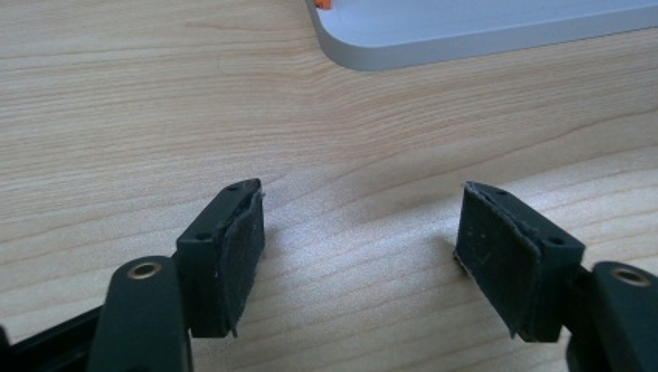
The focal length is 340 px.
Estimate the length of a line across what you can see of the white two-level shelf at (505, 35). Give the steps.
Actual size ≈ 13.8 cm
Endpoints: (317, 35), (607, 35)
Size in the image = 607 - 317 = 290 px
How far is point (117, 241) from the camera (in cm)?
10.8
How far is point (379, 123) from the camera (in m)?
0.132
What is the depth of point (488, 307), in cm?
9.8
